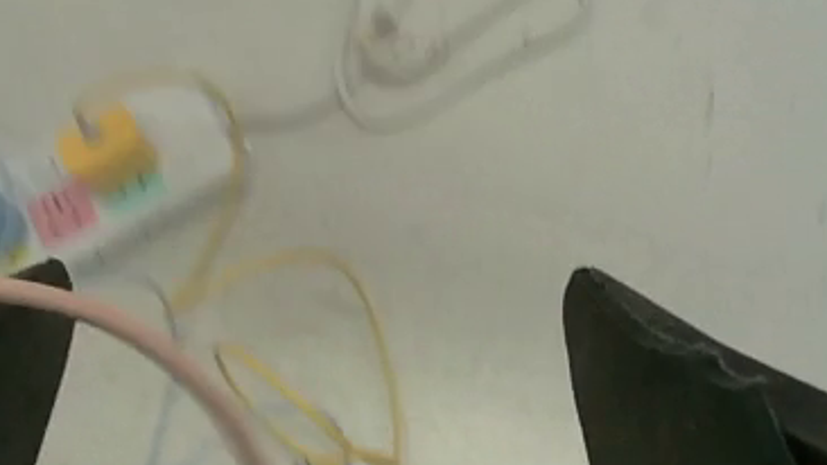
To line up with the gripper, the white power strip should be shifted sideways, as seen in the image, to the right.
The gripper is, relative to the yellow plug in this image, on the right.
